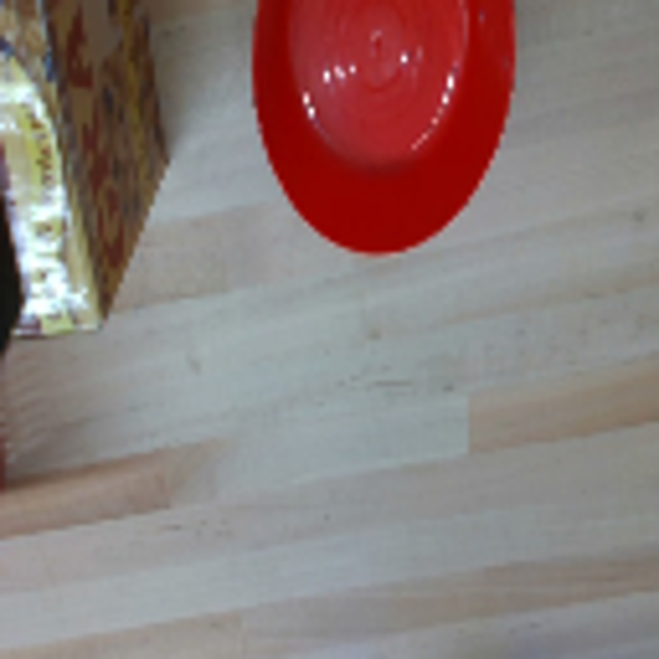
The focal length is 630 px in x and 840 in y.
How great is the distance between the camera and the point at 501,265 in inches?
14.24

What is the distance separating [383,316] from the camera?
1.217 feet

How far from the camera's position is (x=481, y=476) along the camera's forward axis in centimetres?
41.0

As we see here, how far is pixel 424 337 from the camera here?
376 millimetres

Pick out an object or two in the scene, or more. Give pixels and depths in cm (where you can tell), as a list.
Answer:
- bowl (388, 115): 33.6 cm
- box (74, 167)

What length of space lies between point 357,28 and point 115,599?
0.32m

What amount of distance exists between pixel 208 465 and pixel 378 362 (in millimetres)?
120

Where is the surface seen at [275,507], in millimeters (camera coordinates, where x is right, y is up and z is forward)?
(-36, -88, 415)

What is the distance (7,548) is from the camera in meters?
0.42

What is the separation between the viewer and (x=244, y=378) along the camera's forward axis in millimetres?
383

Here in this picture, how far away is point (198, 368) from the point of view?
381 mm

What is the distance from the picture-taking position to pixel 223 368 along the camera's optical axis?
0.38m

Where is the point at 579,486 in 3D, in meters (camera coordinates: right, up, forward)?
(0.160, -0.077, 0.413)

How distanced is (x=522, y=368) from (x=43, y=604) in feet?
1.11

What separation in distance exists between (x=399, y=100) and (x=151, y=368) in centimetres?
18.4
